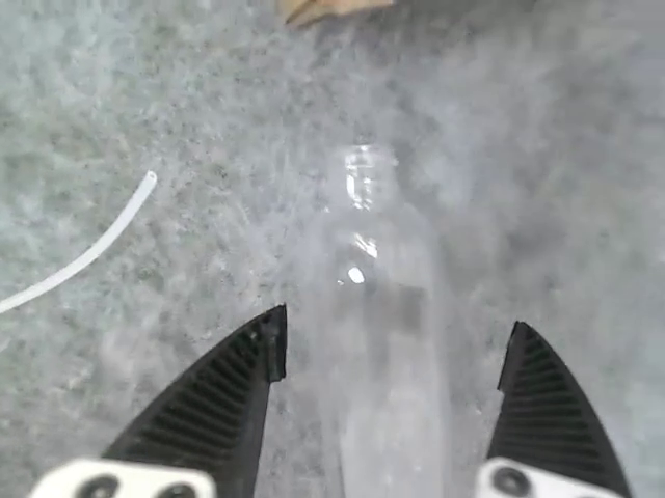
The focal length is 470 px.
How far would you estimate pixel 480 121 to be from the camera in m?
0.16

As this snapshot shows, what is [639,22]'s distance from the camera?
15.4cm

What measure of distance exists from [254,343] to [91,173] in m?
0.07

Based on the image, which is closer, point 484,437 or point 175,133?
point 175,133

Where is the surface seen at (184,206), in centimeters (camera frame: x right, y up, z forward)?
(-5.0, 1.4, 14.9)

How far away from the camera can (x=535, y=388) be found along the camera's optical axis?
0.322 ft

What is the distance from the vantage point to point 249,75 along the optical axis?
140 millimetres

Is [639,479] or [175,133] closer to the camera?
[175,133]

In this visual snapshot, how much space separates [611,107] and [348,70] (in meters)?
0.09

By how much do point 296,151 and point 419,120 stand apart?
0.135ft

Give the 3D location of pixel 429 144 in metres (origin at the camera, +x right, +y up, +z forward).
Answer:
(0.029, 0.035, 0.156)

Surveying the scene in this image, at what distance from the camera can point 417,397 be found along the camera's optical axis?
0.19 meters

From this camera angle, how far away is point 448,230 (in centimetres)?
16.6

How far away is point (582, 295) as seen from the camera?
183 mm

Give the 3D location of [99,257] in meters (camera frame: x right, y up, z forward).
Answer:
(-0.077, -0.003, 0.150)

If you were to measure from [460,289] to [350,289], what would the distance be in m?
0.04

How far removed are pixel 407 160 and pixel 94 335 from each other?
12.0 cm

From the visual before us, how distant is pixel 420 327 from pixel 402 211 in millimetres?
46

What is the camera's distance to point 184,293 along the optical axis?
15.8 centimetres

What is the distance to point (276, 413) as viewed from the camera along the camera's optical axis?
0.587ft

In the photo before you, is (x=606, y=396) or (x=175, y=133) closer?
(x=175, y=133)
